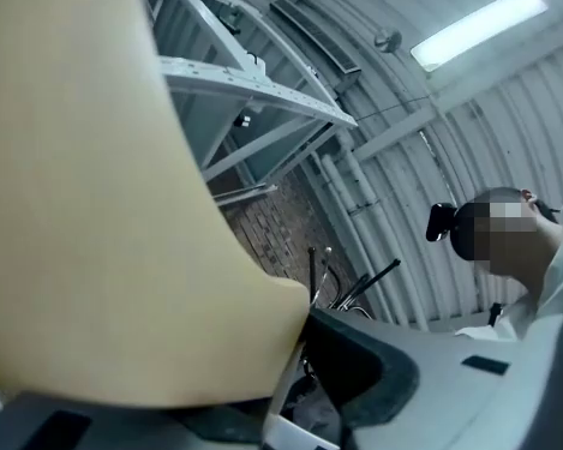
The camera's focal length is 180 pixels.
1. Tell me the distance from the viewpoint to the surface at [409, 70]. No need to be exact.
0.88 meters.
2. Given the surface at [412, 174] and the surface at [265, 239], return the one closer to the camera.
The surface at [265, 239].
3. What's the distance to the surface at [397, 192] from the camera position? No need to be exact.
1.41 meters.
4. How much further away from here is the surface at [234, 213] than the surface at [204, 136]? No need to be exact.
0.50 meters.
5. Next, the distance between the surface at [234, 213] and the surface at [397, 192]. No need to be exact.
1.36 meters.
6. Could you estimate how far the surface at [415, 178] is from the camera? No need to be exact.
1.28 meters.
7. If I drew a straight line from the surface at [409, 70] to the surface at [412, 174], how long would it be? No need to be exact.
0.82 meters.
